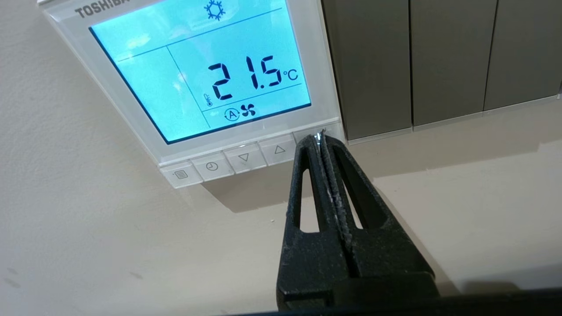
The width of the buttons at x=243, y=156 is 1.5 centimeters.
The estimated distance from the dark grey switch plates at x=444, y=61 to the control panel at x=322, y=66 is 4.5 centimeters.
